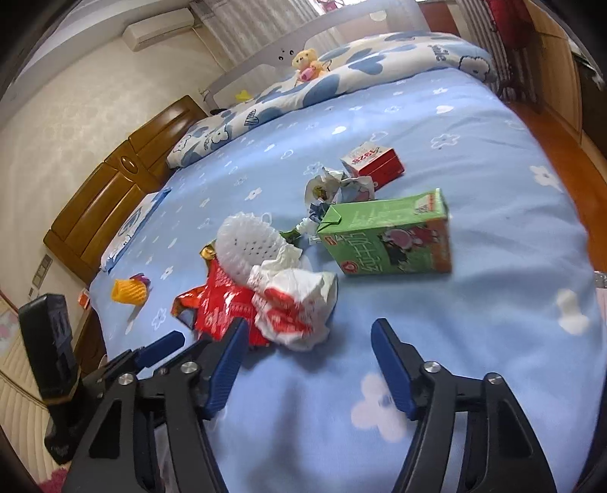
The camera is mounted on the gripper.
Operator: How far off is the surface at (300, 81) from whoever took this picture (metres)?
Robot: The surface at (300, 81) sits about 0.856 metres away.
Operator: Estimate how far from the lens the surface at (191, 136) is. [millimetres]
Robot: 1356 millimetres or so.
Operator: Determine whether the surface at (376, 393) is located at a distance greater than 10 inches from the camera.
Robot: no
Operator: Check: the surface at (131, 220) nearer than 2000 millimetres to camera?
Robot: yes
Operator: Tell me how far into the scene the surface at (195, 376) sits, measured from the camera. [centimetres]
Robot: Its depth is about 6.9 centimetres.
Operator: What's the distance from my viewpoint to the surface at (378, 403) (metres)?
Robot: Close to 0.103 metres.
